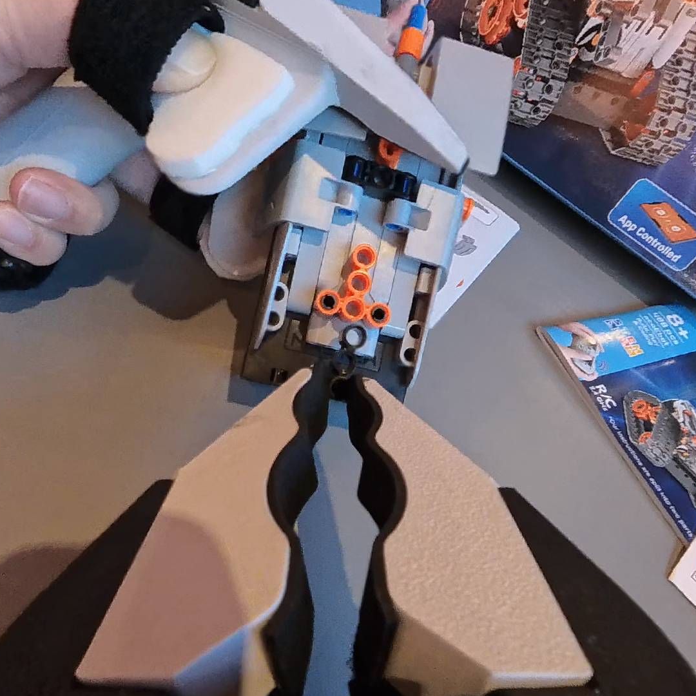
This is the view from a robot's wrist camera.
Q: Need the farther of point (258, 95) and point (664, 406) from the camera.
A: point (664, 406)
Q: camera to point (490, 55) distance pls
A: about 0.177 meters
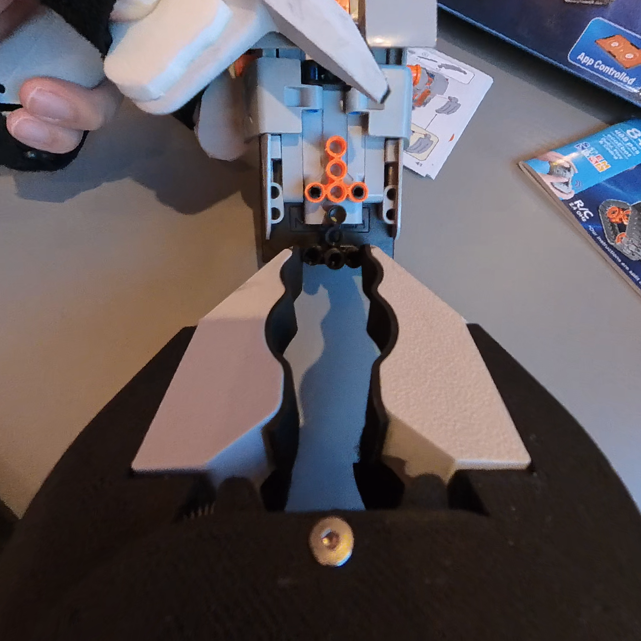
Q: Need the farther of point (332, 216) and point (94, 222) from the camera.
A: point (94, 222)
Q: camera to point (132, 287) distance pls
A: about 0.170 meters
